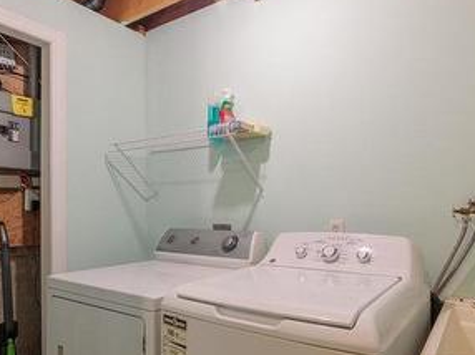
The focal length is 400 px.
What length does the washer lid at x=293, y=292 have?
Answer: 0.6m
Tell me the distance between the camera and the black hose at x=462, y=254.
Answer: 1.4m
